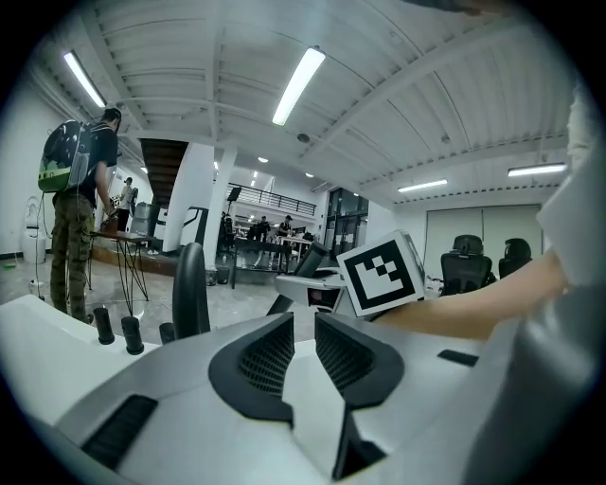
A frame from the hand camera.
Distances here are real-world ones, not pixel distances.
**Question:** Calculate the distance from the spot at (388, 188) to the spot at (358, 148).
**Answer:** Around 195.0 cm

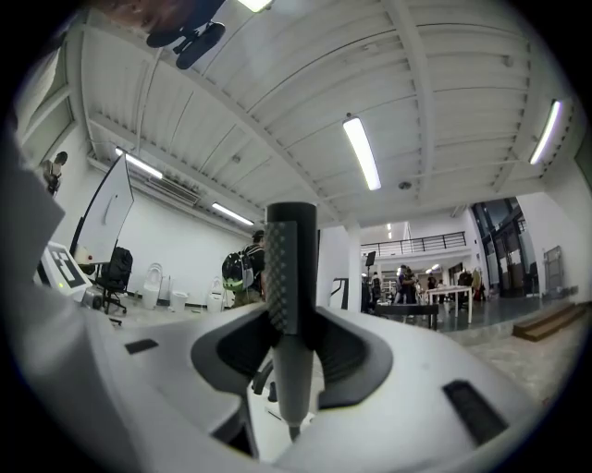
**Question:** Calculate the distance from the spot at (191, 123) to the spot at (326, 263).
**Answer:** Around 396.6 cm

